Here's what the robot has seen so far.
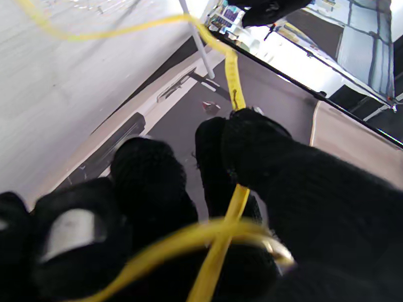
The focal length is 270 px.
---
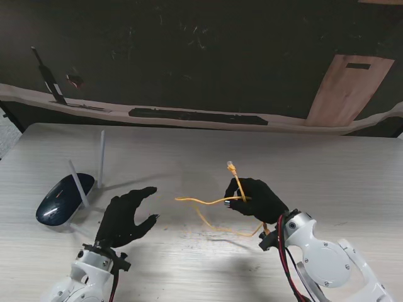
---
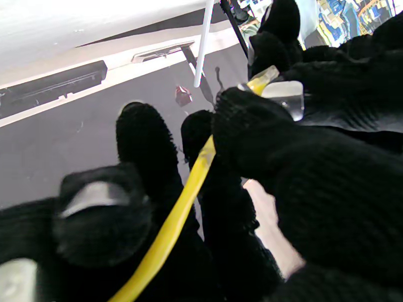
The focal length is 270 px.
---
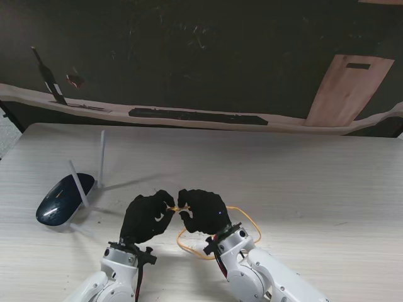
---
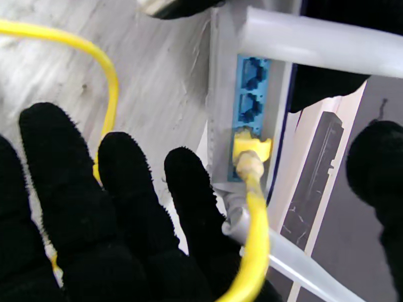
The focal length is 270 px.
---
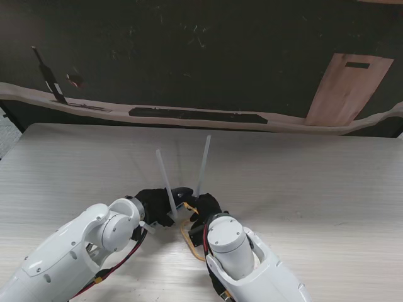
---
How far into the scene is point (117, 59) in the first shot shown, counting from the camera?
50.3 centimetres
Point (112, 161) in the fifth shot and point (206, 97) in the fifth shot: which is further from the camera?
point (206, 97) in the fifth shot
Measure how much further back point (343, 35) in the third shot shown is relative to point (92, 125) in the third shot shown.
155.3 centimetres
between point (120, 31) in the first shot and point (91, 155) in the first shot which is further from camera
point (91, 155) in the first shot
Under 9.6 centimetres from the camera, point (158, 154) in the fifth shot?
no
